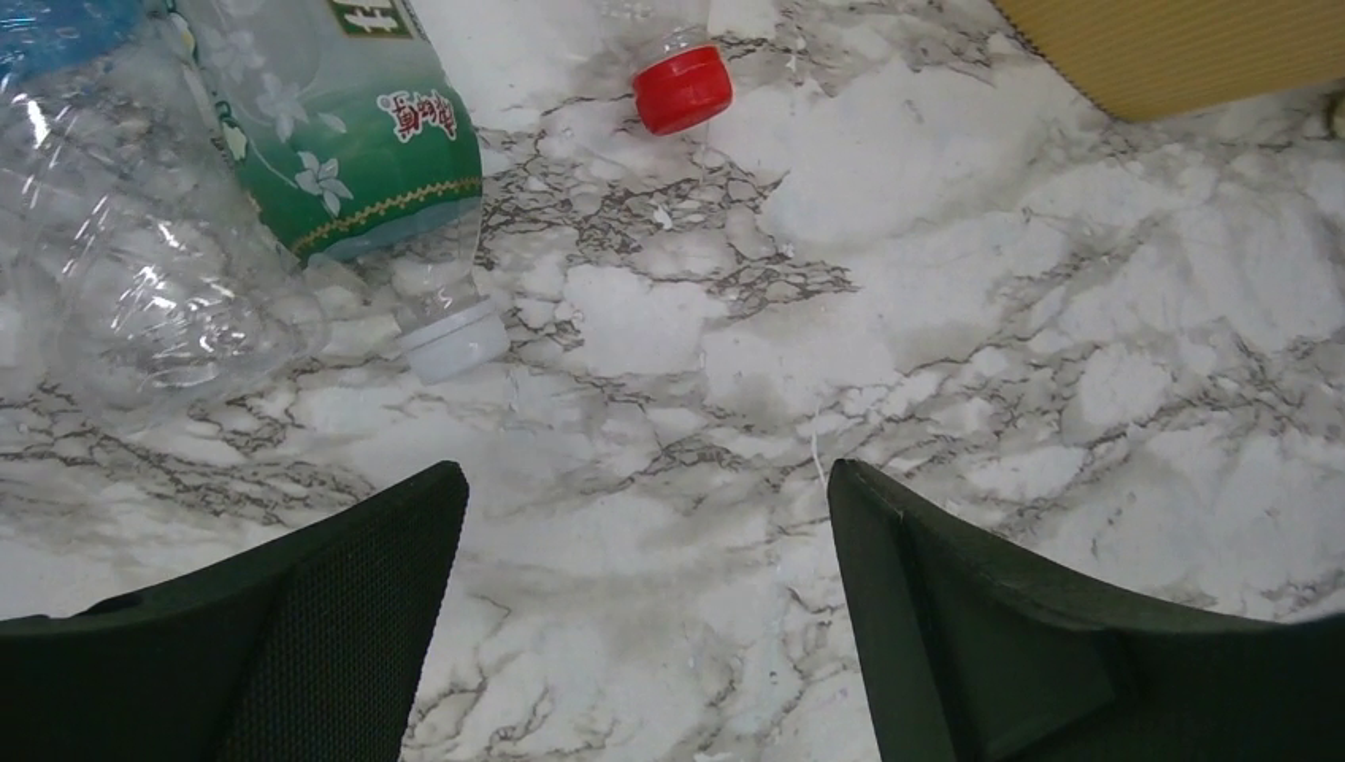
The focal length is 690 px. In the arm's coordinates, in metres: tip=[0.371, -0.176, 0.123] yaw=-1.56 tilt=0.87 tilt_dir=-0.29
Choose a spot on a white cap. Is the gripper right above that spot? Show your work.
White cap: at (460, 342)
Spot straight below the gripper: (554, 424)
Offset right in the image ≈ -0.035 m
Offset up in the image ≈ 0.029 m
Image right, in the arm's axes = (cos(yaw), sin(yaw)) = (cos(-1.56), sin(-1.56)) = (0.011, -1.000)
Image up, in the arm's axes = (-sin(yaw), cos(yaw)) = (1.000, 0.011)
Move = offset right × image right + offset up × image up = -0.035 × (0.011, -1.000) + 0.029 × (1.000, 0.011) = (0.029, 0.035) m
Goal = tip + move = (0.371, -0.176) + (0.029, 0.035) = (0.400, -0.141) m
Length of the move = √(0.029² + 0.035²) = 0.045 m
Lined up (within 0.02 m)? 0.045 ≥ 0.02, so no
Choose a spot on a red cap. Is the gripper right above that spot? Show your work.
Red cap: at (684, 86)
Spot straight below the gripper: (554, 424)
Offset right in the image ≈ 0.034 m
Offset up in the image ≈ 0.111 m
Image right, in the arm's axes = (cos(yaw), sin(yaw)) = (cos(-1.56), sin(-1.56)) = (0.011, -1.000)
Image up, in the arm's axes = (-sin(yaw), cos(yaw)) = (1.000, 0.011)
Move = offset right × image right + offset up × image up = 0.034 × (0.011, -1.000) + 0.111 × (1.000, 0.011) = (0.111, -0.033) m
Goal = tip + move = (0.371, -0.176) + (0.111, -0.033) = (0.482, -0.209) m
Length of the move = √(0.111² + (-0.033)²) = 0.116 m
Lined up (within 0.02 m)? 0.116 ≥ 0.02, so no
